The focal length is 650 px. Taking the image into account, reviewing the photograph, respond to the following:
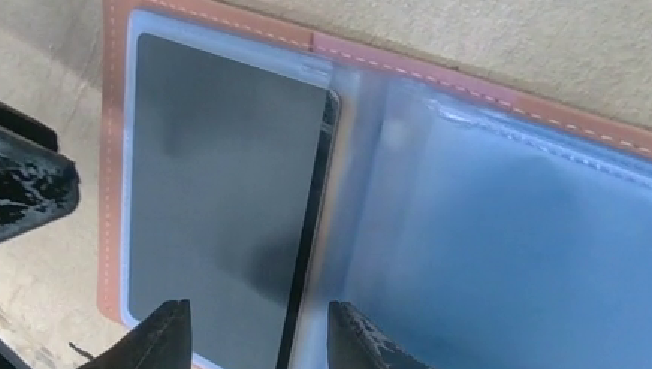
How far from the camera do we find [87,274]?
208mm

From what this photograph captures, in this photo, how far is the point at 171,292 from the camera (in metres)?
0.178

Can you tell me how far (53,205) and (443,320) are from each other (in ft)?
0.292

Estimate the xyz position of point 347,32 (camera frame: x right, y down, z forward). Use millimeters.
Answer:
(4, -31, 137)

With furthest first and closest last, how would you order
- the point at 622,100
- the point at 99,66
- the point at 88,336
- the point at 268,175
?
the point at 88,336 → the point at 99,66 → the point at 268,175 → the point at 622,100

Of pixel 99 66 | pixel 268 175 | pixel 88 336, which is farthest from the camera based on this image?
pixel 88 336

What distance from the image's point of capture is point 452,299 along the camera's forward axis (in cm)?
13.9

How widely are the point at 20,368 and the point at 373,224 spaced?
0.621 ft

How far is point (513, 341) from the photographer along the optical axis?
0.135 metres

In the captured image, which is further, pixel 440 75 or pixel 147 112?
pixel 147 112

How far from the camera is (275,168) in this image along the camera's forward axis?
149 millimetres

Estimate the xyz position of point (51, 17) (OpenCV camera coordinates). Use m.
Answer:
(-0.077, -0.047, 0.176)

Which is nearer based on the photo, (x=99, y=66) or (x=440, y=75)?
(x=440, y=75)

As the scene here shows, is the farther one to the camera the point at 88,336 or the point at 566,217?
the point at 88,336

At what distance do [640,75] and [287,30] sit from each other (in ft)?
0.227

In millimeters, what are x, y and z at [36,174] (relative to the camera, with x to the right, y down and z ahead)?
(-62, -2, 133)

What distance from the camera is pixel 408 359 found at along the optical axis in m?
0.105

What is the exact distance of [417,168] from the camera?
5.24 inches

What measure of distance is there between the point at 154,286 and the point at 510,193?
10.4 cm

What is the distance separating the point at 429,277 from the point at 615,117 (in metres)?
0.047

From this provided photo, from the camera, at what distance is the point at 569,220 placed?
122 millimetres

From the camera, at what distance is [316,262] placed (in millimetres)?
152

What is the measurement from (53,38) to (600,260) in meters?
0.150
